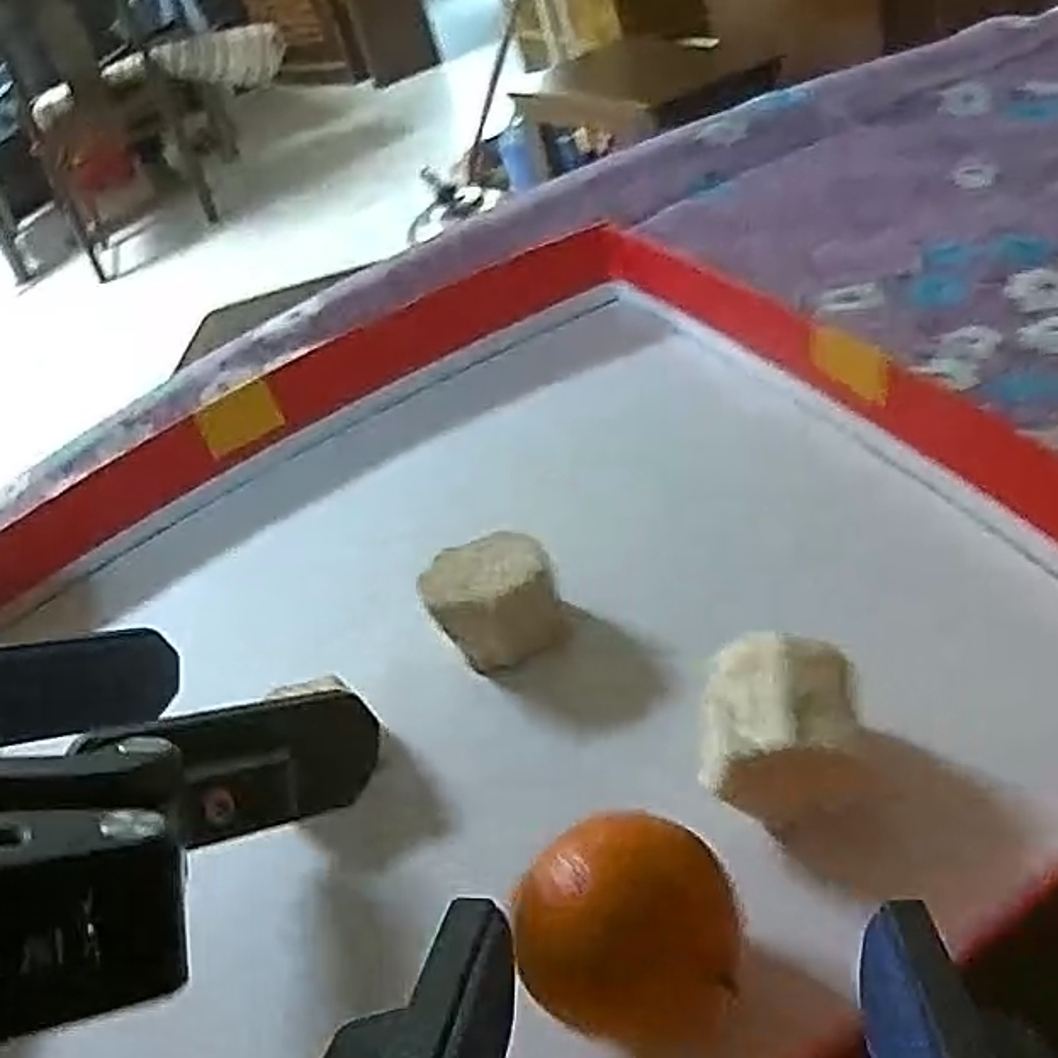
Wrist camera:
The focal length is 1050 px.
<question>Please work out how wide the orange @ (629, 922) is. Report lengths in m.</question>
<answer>Best guess: 0.036 m.</answer>
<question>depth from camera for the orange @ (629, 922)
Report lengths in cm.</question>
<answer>The orange @ (629, 922) sits about 14.1 cm away.</answer>
